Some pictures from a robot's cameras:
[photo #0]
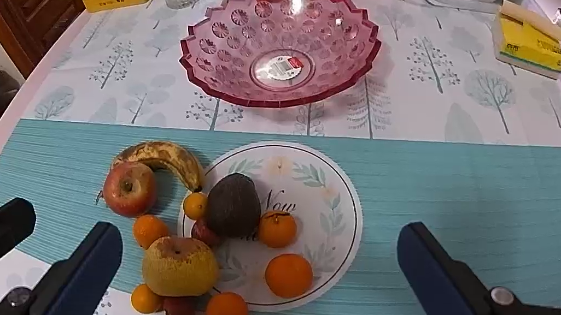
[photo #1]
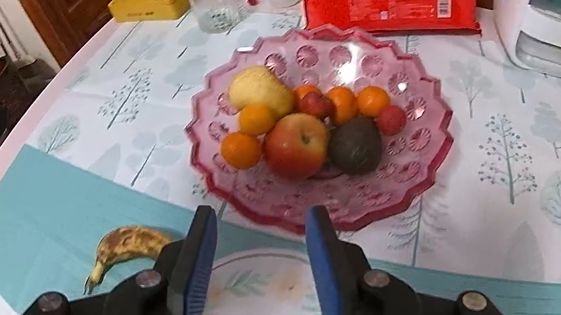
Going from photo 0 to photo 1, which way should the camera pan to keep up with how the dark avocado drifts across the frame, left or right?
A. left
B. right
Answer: B
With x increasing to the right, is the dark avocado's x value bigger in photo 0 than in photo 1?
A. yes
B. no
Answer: B
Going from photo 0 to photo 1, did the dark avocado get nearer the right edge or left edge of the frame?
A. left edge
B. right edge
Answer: B
